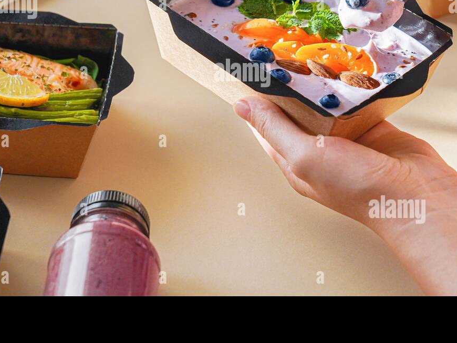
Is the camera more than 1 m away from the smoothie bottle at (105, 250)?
No

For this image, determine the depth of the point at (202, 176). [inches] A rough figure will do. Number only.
26

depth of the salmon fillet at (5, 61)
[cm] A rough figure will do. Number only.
67

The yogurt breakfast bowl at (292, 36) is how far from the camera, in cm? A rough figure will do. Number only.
67

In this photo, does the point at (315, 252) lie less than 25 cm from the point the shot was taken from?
No

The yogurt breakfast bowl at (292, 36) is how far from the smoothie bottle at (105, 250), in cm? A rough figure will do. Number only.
19

